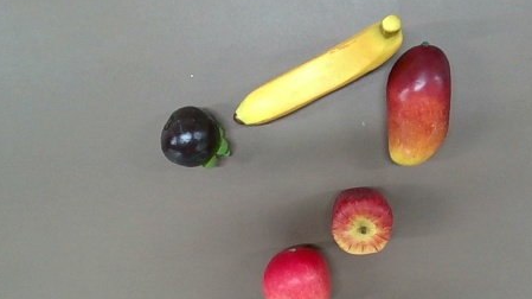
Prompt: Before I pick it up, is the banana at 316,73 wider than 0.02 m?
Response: yes

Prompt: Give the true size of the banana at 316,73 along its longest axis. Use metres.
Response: 0.19

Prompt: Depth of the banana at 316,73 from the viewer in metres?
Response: 0.45

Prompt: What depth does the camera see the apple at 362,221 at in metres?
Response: 0.46

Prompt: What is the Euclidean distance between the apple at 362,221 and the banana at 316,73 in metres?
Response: 0.15

